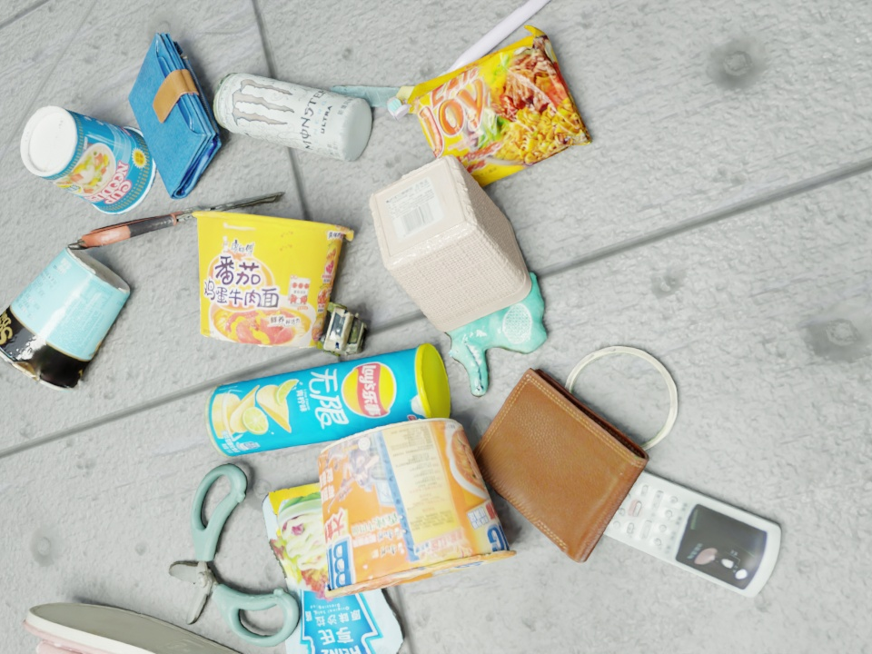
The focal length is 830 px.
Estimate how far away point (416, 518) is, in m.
0.604
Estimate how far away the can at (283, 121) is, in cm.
78.4
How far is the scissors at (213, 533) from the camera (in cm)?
77.0
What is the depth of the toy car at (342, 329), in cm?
72.3
